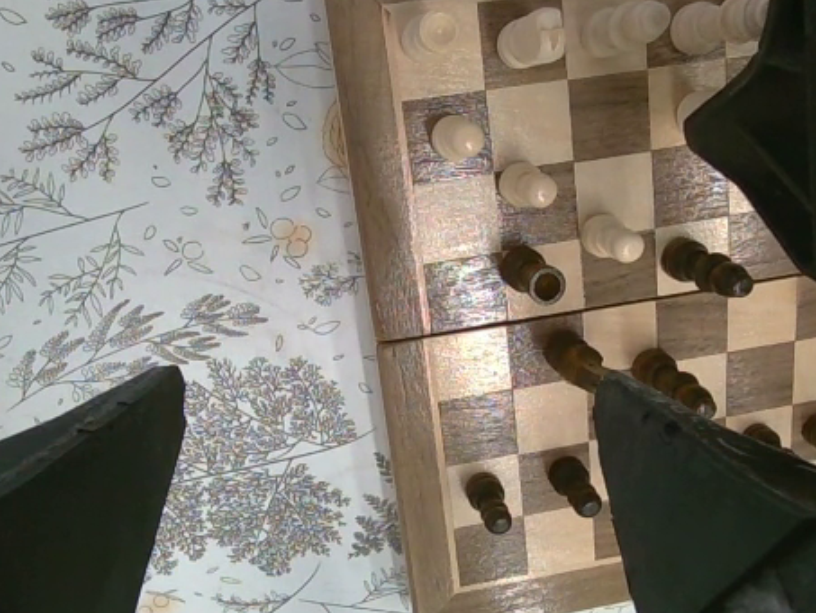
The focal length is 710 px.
Which side should I shove the pale chessmen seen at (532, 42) from, left or right, so it slides out of the frame across the more distant side edge?
a) left
b) right
b) right
If a hook dragged the pale chessmen horizontally until it lined up with the picture's centre, would it move right or left?
a) left
b) right
a) left
If objects in the photo were listed from top to bottom, which of the pale pawn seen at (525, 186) or the pale chessmen would come later?
a) the pale pawn
b) the pale chessmen
a) the pale pawn
If the gripper sweeps from the far right of the camera view to the far left, does it pass the pale pawn after or before passing its current position?
a) after
b) before
b) before
Would the pale pawn survive a crop that discards everything to the right of the gripper?
a) no
b) yes
a) no
If the photo were a map with north at the top, would the pale chessmen be south of the pale pawn?
a) no
b) yes
a) no
